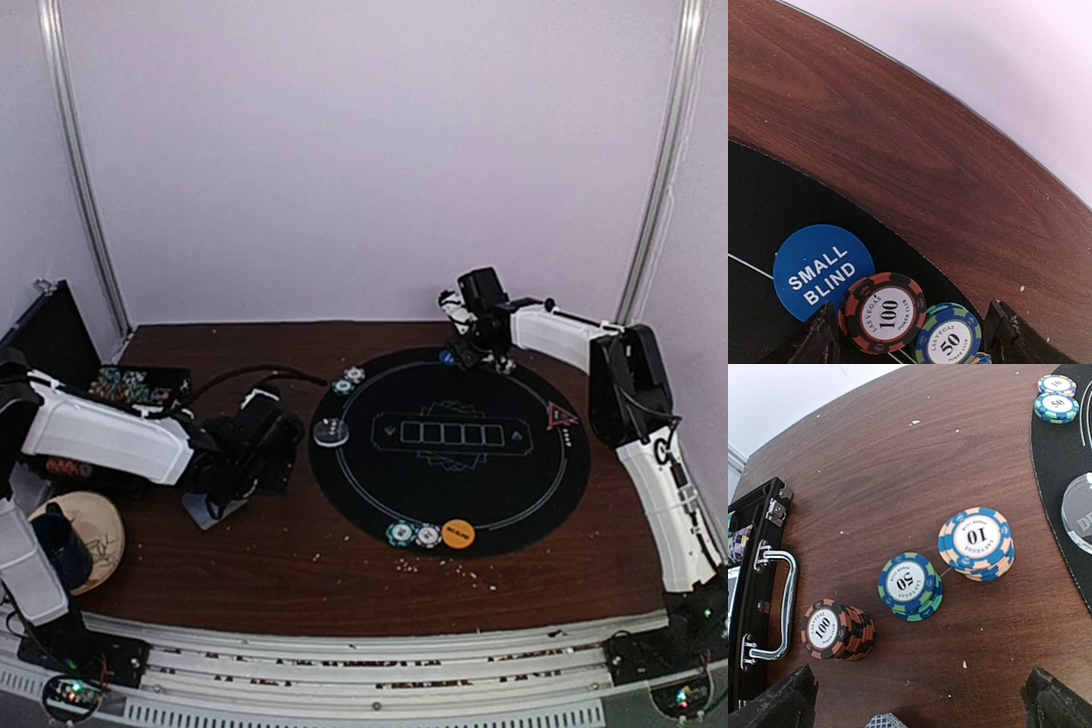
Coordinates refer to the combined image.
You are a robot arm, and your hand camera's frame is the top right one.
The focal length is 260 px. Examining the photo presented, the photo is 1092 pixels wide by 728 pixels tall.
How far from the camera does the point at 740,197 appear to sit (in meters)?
0.104

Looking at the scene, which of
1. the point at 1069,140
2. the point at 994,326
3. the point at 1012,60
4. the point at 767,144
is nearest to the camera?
the point at 994,326

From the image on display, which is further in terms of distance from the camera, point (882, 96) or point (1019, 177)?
point (1019, 177)

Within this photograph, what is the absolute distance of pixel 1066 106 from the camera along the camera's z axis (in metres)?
0.148

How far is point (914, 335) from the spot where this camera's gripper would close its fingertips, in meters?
0.025

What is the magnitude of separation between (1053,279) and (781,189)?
0.196 metres

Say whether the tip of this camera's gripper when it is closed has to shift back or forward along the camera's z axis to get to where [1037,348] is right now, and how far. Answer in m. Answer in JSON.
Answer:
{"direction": "back", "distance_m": 0.036}

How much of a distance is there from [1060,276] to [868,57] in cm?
21.7

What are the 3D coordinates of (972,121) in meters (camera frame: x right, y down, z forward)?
(0.044, -0.042, 0.174)

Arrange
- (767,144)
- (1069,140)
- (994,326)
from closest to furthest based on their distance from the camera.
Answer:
(994,326)
(767,144)
(1069,140)

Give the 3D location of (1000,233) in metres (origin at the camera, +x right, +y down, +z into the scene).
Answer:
(0.059, 0.033, 0.159)

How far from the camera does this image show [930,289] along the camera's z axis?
12.8cm

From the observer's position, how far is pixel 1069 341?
162 millimetres

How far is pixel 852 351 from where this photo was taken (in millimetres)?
104

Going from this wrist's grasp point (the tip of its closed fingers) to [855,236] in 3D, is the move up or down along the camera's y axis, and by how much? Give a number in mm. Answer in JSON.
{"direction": "up", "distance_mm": 28}

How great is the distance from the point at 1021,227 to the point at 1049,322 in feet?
0.273

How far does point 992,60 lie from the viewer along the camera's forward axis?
0.145 metres

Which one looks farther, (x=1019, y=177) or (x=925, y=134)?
(x=1019, y=177)

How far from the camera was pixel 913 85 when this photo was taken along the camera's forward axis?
0.533 ft

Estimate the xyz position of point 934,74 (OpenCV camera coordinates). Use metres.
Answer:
(0.017, -0.076, 0.171)

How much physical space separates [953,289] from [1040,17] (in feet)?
0.518

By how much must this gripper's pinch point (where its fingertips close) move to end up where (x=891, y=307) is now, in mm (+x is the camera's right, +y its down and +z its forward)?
(-10, 2, 14)

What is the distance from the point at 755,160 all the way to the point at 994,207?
0.144 meters

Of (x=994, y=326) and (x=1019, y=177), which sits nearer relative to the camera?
(x=994, y=326)

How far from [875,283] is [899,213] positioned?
0.042 m

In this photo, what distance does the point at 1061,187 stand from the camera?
19.8 centimetres

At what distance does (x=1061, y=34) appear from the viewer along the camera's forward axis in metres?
0.110
